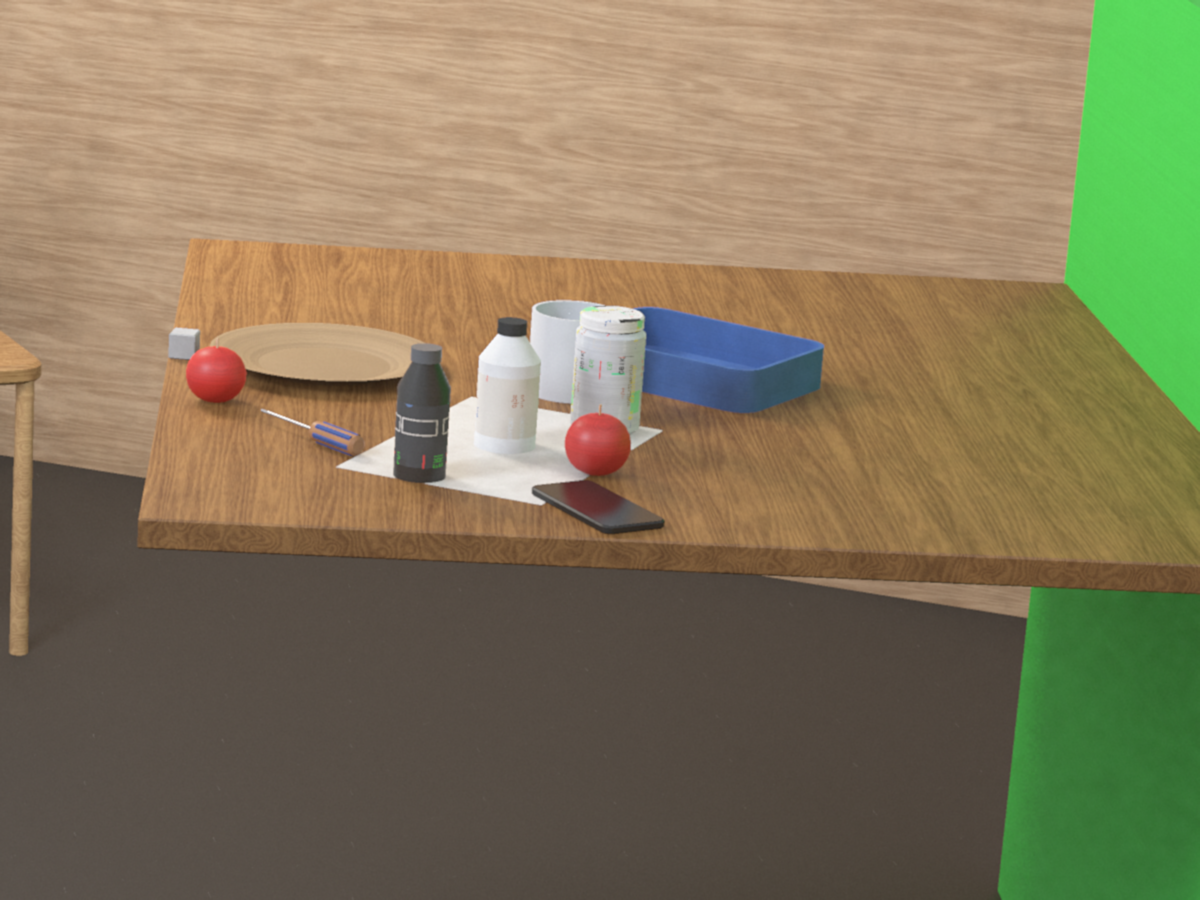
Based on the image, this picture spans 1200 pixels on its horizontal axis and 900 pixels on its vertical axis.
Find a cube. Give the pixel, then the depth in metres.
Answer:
(183, 343), 3.682 metres

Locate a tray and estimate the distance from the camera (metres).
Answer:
(727, 348), 3.831 metres

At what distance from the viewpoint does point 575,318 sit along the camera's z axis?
12.110 ft

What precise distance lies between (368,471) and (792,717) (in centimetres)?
198.5

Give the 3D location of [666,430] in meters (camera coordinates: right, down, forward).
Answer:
(0.069, -0.020, 3.548)

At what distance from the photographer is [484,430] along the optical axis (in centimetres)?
342.1

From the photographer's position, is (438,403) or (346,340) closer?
(438,403)

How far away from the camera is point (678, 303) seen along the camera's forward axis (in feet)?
13.47

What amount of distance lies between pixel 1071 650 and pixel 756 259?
1.64m

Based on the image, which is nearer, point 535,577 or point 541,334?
point 541,334

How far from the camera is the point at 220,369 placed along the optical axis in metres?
3.50

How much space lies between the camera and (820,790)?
4916mm

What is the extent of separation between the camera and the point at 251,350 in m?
3.71

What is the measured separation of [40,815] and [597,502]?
163.0 cm

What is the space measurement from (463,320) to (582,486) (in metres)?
0.69

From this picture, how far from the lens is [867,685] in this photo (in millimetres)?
5367

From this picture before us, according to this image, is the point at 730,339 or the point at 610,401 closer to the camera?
the point at 610,401

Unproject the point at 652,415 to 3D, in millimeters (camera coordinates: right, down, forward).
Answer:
(55, -36, 3601)

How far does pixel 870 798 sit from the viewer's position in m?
4.90
